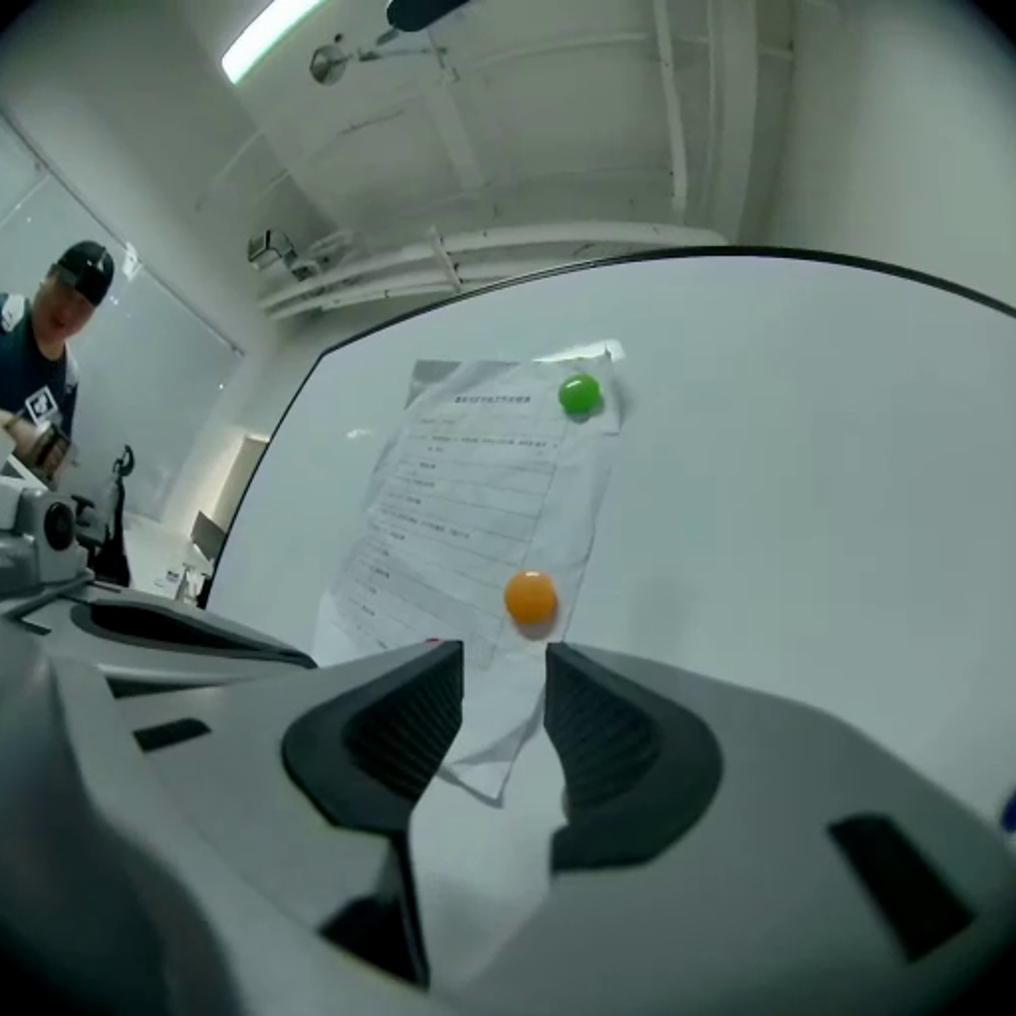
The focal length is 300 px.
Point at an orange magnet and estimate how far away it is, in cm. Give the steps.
Position in the image: (530, 598)
Endpoints: (530, 572), (530, 626)
Size in pixels = 626 - 572 = 54 px
Real size ~ 3.0 cm
Distance from the camera = focal length * real size / size in pixels = 300 * 3.0 / 54 = 16.7 cm
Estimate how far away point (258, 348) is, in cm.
202.5
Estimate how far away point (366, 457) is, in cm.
30.4
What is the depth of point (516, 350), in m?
0.26
